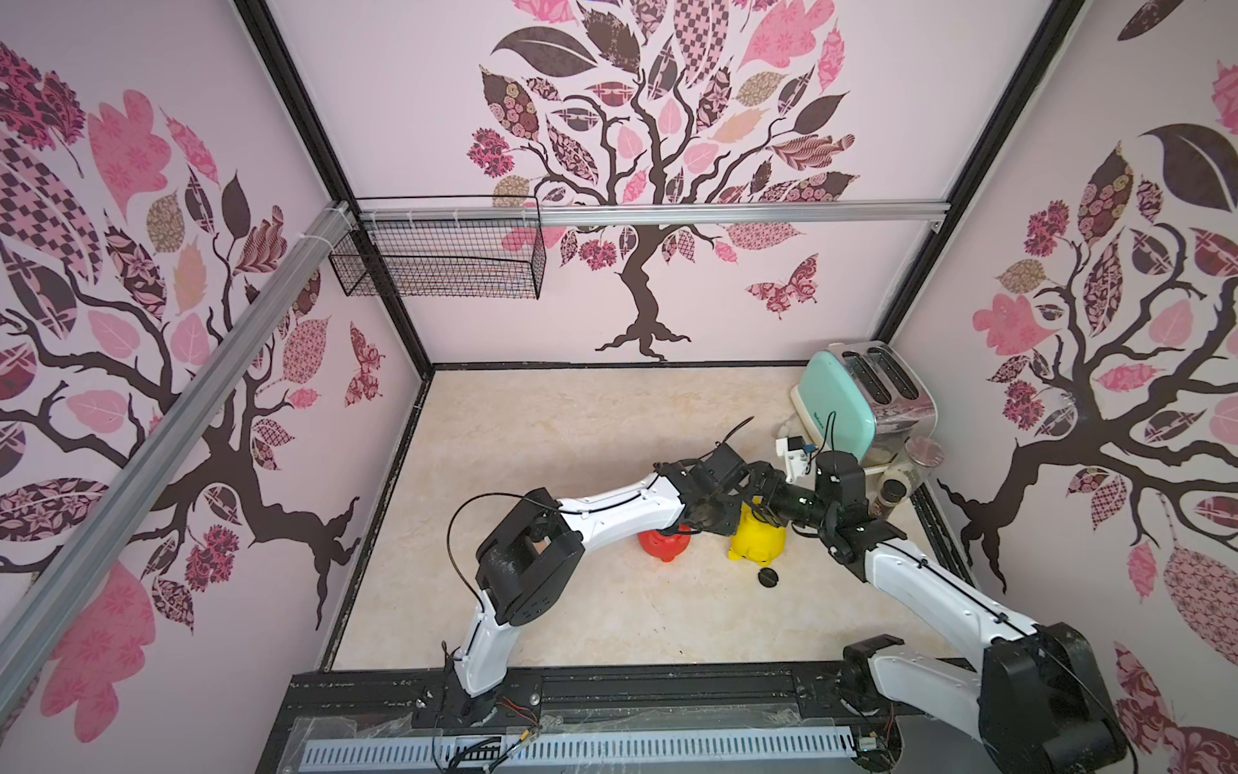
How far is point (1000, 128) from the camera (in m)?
0.82
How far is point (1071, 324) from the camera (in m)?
0.72
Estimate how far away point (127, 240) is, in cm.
52.6
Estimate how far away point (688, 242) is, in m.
1.03
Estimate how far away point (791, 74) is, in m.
0.78
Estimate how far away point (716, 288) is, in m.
1.13
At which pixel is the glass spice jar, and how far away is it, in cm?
(921, 454), 87.8 cm
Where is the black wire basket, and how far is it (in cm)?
(430, 248), 96.8 cm
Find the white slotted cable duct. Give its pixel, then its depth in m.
(420, 753), 0.707 m
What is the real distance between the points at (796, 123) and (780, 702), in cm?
99.0
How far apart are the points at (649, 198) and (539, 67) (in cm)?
29.2
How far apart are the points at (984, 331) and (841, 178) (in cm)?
40.1
